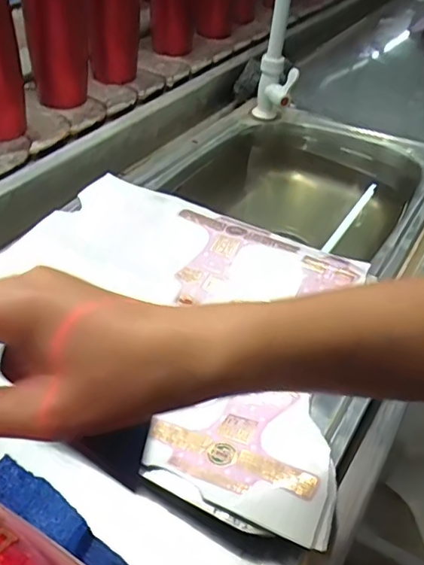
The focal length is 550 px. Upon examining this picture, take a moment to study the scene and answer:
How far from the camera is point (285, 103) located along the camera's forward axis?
91.0cm

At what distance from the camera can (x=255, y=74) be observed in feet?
3.130

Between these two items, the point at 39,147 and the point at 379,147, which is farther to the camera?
the point at 379,147

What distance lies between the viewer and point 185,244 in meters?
0.576

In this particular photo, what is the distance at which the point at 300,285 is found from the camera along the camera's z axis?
53.5 centimetres

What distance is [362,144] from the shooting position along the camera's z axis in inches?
34.67

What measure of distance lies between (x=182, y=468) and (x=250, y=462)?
0.048 metres

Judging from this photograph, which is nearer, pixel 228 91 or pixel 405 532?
pixel 405 532

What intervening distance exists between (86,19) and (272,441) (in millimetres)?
769

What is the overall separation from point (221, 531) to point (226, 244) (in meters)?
0.306

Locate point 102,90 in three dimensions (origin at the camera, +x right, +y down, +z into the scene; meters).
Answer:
(-0.176, -0.308, 0.904)

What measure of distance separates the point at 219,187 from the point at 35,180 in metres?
0.431

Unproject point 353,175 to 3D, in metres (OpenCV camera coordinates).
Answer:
(0.240, -0.180, 0.950)

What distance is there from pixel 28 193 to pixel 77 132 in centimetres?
16.3

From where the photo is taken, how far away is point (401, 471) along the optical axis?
814 mm

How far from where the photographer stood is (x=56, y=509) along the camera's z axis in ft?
1.170

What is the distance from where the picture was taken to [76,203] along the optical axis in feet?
2.097

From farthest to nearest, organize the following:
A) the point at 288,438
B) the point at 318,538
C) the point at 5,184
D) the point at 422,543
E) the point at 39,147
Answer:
1. the point at 422,543
2. the point at 39,147
3. the point at 5,184
4. the point at 288,438
5. the point at 318,538

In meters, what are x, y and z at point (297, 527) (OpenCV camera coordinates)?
(0.054, 0.154, 0.333)

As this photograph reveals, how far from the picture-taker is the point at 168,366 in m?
0.228

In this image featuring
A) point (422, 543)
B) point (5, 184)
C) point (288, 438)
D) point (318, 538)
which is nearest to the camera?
point (318, 538)

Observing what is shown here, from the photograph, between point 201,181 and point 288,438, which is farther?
point 201,181

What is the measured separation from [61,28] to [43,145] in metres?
0.197
